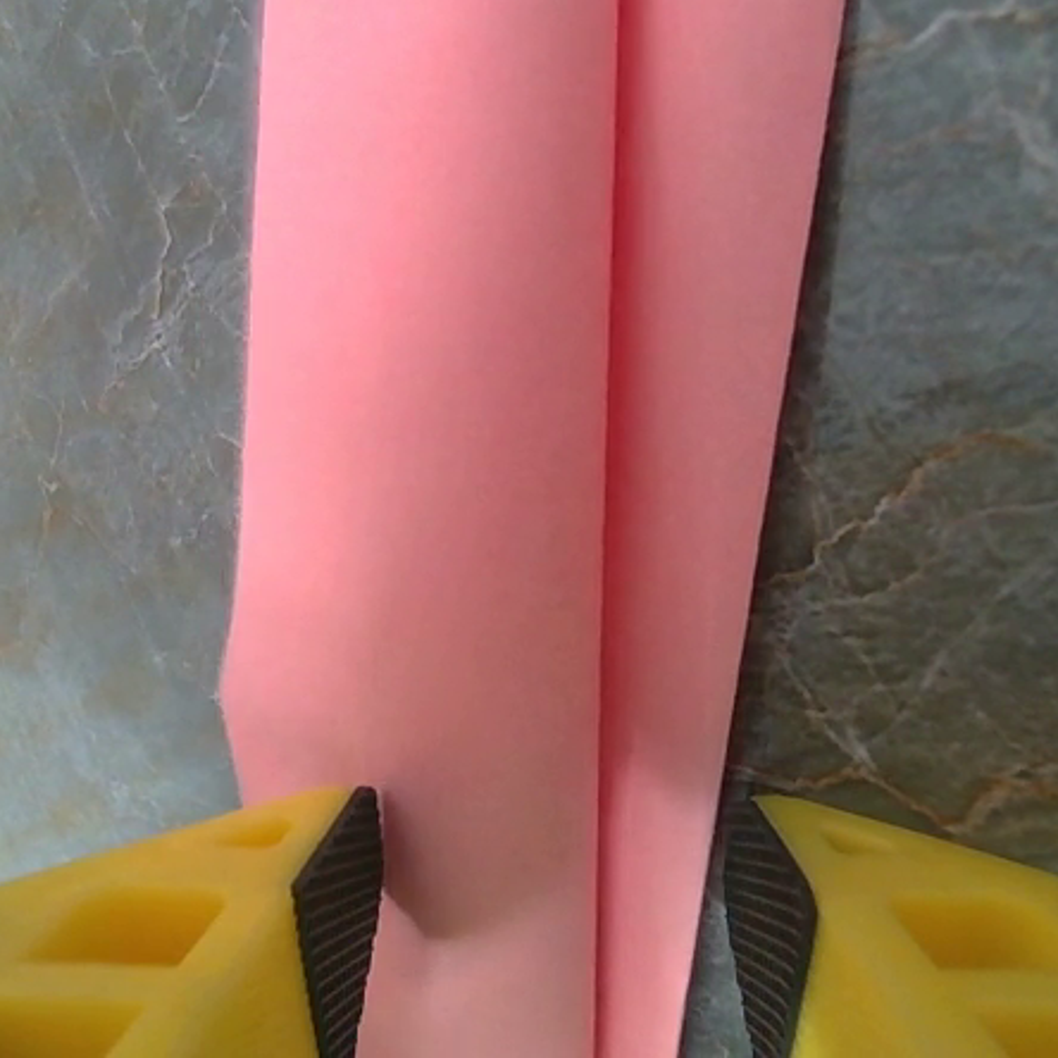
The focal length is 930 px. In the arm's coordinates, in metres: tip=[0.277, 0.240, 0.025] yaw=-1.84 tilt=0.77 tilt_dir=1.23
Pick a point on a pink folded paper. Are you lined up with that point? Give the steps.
Pink folded paper: at (453, 391)
Where the gripper would land if lowered vertically: (571, 821)
Offset right in the picture ≈ -0.016 m
Offset up in the picture ≈ 0.041 m
Picture right, in the arm's axes = (cos(yaw), sin(yaw)) = (cos(-1.84), sin(-1.84)) = (-0.266, -0.964)
Picture up, in the arm's axes = (-sin(yaw), cos(yaw)) = (0.964, -0.266)
Move = offset right × picture right + offset up × picture up = -0.016 × (-0.266, -0.964) + 0.041 × (0.964, -0.266) = (0.044, 0.005) m
Goal = tip + move = (0.277, 0.240) + (0.044, 0.005) = (0.321, 0.245) m
Length of the move = √(0.044² + 0.005²) = 0.044 m
Lined up (within 0.02 m)? 0.044 ≥ 0.02, so no
